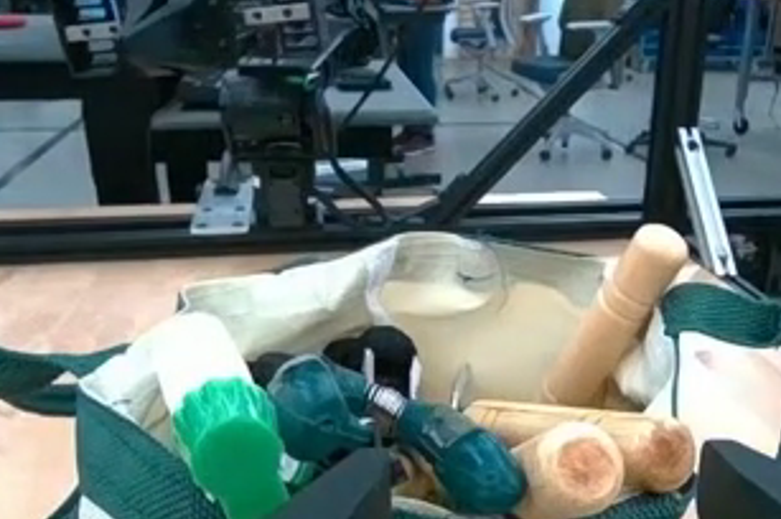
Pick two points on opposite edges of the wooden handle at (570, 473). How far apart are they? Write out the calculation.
Actual size: about 1.7 cm
Edge pixels: (528, 475), (622, 471)
Size in pixels = sqrt((622 - 528)^2 + (475 - 471)^2) = 94 px
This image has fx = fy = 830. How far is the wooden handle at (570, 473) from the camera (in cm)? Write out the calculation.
Distance = focal length * actual size / size in pixels = 830 * 1.7 / 94 = 15.0 cm
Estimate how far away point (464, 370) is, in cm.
29.4
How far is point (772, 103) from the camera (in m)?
5.572
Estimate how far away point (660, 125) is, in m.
0.785
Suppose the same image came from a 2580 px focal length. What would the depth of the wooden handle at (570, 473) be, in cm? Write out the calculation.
Distance = focal length * actual size / size in pixels = 2580 * 1.7 / 94 = 46.7 cm
